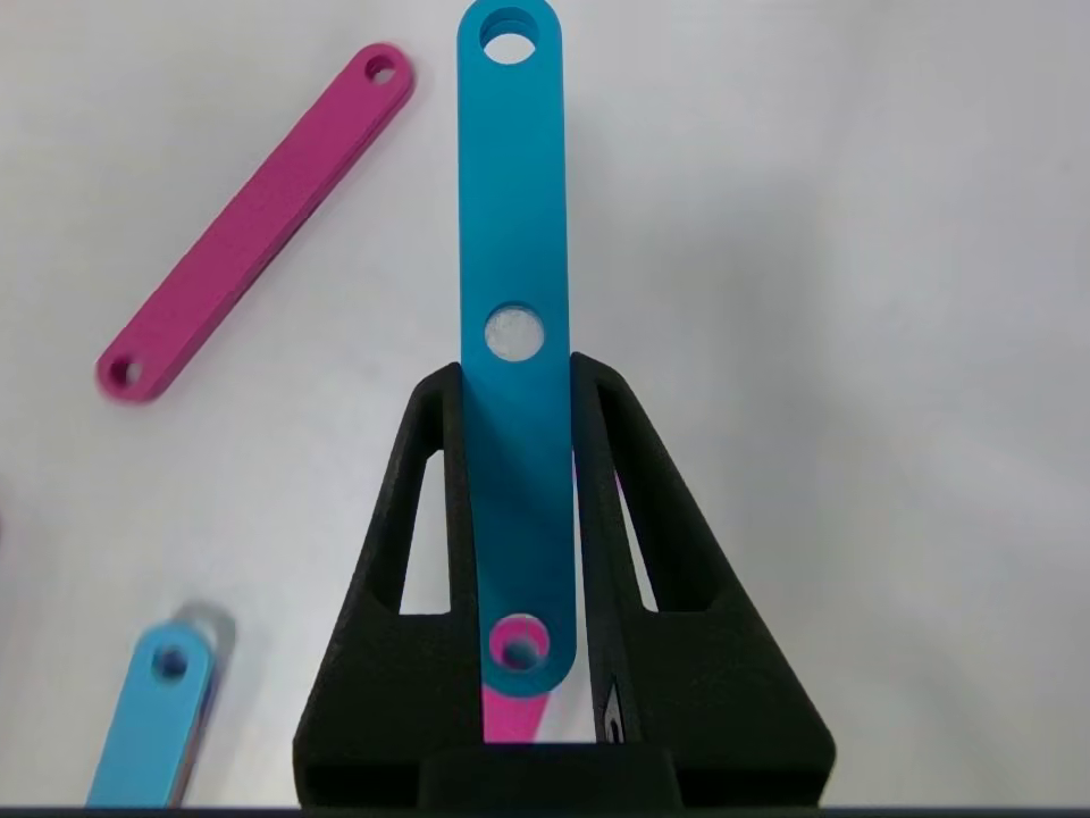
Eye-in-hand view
- If this photo were mirrored top-to-bottom, would the pink strip at (167, 331) appear on the left or right of the blue strip at (511, 94)?
= left
- In a pixel editor, which arrow, right or left, would you hold to drag a marker placed on the pink strip at (167, 331) over to the blue strip at (511, 94)?
= right
